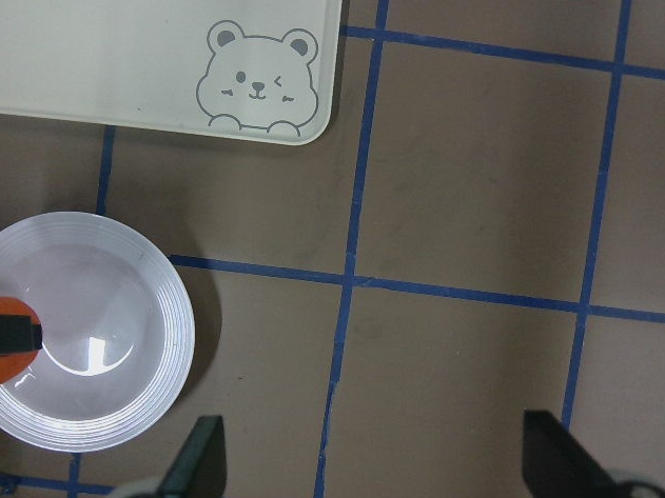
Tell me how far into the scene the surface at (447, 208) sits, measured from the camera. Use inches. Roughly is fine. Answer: approx. 19 inches
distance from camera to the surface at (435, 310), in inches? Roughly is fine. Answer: approx. 19 inches
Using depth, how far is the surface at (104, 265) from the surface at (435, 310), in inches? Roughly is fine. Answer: approx. 13 inches
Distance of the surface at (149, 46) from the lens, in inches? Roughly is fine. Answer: approx. 18 inches
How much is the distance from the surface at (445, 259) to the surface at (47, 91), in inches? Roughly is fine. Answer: approx. 16 inches
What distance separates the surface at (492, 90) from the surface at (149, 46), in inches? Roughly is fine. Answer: approx. 13 inches
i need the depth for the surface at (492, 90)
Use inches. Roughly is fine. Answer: approx. 19 inches
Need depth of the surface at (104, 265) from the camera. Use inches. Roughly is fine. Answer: approx. 18 inches
